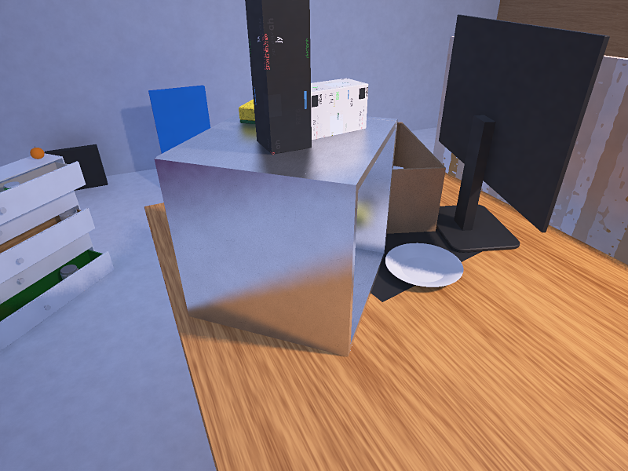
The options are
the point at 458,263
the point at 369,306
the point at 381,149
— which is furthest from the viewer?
the point at 458,263

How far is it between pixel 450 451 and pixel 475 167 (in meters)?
0.618

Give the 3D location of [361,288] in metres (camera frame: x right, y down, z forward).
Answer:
(0.095, 0.106, 0.827)

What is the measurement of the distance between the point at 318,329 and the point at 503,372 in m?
0.305

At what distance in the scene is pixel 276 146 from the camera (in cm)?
62.8

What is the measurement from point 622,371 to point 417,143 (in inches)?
27.48

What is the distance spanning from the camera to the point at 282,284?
0.661 m

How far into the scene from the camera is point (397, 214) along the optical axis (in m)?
1.010

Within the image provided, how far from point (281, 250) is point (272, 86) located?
0.236 m

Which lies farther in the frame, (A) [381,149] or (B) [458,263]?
(B) [458,263]

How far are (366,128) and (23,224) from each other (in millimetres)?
1962

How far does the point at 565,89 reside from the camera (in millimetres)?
674

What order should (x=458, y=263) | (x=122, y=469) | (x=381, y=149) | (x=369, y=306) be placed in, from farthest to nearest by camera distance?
1. (x=122, y=469)
2. (x=458, y=263)
3. (x=369, y=306)
4. (x=381, y=149)

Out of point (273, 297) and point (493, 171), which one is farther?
point (493, 171)

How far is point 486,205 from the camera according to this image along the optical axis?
116.4 cm

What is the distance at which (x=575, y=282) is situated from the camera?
86.1cm

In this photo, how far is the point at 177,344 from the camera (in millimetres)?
1931

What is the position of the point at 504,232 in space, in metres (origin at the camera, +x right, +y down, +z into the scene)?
(0.468, -0.007, 1.015)

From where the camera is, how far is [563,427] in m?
0.580

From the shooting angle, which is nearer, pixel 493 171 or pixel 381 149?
pixel 381 149

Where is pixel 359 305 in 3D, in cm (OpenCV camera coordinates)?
(8.7, 13.3, 78.3)

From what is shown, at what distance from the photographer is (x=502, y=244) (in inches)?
38.16

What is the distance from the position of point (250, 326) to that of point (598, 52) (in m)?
0.696
